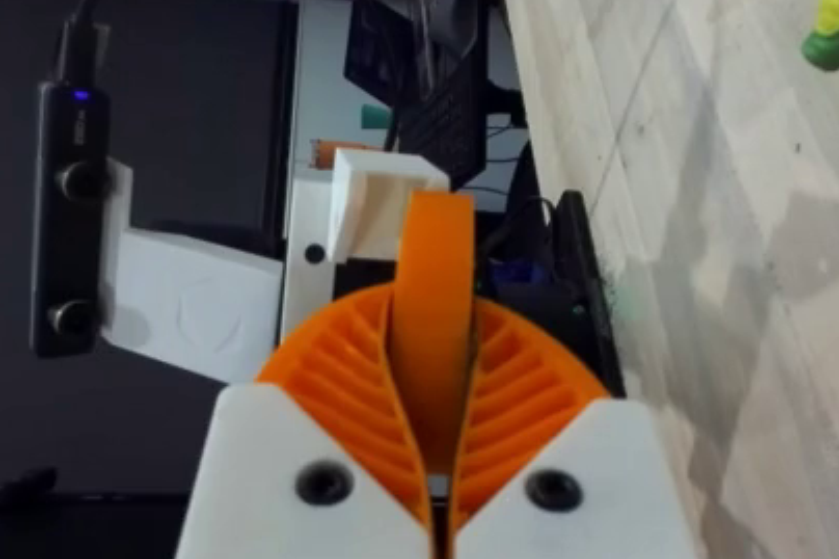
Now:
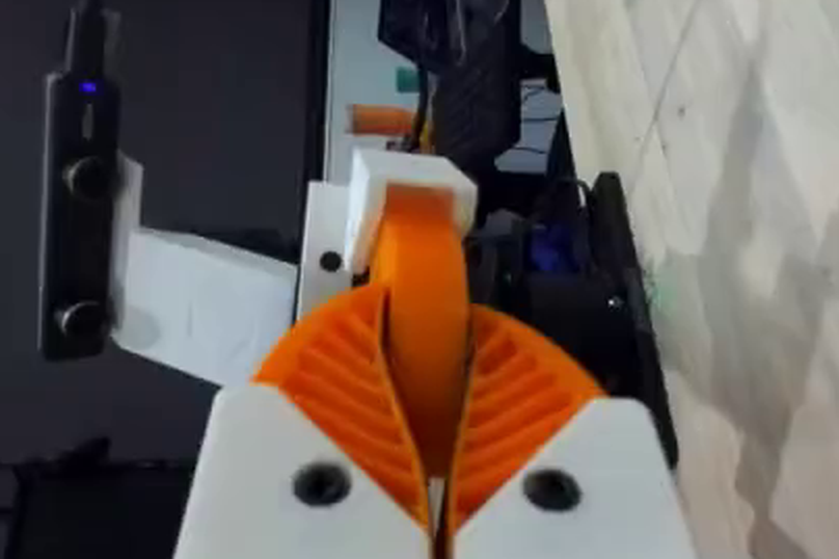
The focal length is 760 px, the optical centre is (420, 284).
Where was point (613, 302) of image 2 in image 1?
[577, 310]
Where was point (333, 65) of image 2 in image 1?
[298, 102]
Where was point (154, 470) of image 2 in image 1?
[102, 503]
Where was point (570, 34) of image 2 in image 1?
[536, 65]
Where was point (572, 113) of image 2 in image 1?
[537, 138]
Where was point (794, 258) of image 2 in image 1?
[743, 263]
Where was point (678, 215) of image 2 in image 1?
[636, 226]
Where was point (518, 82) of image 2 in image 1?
[484, 116]
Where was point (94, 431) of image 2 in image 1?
[41, 462]
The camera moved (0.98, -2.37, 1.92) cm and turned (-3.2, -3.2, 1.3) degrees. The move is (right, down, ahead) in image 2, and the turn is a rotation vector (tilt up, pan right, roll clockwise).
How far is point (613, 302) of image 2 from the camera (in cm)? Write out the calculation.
In image 1: (577, 310)
Lens distortion: small
Without the rotation = (577, 310) rotated by (3.2, 3.2, -1.3) degrees = (622, 263)
Parallax in y = 263 - 302 = -39 px
Pixels from centre = 263 - 284 = -21 px
Depth = (focal length * move down - pixels from centre * move ahead) / parallax = (760 * (-2.37) - (-21) * 1.92) / (-39) = (-1801.2 - (-40.32)) / (-39) = -1760.88 / (-39) = 45.2 cm
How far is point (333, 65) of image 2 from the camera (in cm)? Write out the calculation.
In image 1: (298, 102)
Lens distortion: small
Without the rotation = (298, 102) rotated by (3.2, 3.2, -1.3) degrees = (335, 60)
Parallax in y = 60 - 65 = -5 px, too small to triangulate
Estimated depth: about 289.9 cm
